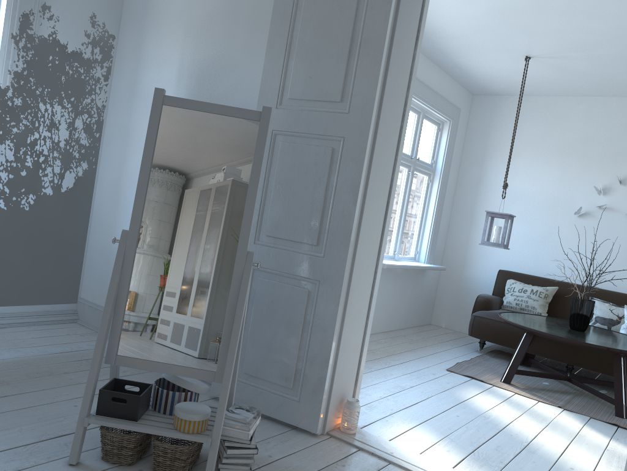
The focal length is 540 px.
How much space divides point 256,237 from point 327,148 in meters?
0.60

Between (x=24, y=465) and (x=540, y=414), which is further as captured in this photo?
(x=540, y=414)

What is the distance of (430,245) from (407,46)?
3.60 meters

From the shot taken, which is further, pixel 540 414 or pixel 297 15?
pixel 540 414

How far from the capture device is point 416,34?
2.84 meters

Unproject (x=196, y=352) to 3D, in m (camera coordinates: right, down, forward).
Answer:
(-0.47, 0.43, 2.20)

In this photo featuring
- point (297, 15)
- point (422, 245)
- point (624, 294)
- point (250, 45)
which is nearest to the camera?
point (297, 15)

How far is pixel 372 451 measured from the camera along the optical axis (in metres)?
2.63

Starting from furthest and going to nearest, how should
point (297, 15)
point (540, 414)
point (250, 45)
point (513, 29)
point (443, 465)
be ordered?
point (513, 29)
point (540, 414)
point (250, 45)
point (297, 15)
point (443, 465)

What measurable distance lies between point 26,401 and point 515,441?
2.61 m

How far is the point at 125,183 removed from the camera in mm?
3835

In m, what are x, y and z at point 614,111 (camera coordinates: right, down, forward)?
(3.12, -1.38, 5.63)

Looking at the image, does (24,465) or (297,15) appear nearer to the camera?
(24,465)

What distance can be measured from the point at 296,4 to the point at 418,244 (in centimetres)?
375

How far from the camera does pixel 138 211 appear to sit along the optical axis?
221 centimetres

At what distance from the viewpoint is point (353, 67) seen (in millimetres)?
2657

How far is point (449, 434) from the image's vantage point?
305 centimetres

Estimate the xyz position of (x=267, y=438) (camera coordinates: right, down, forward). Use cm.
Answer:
(-22, 92, 260)

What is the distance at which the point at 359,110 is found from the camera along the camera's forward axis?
2.63m

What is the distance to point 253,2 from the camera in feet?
10.5

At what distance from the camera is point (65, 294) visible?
3417mm

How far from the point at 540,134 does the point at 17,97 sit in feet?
17.0

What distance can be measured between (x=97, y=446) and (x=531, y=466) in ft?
6.96
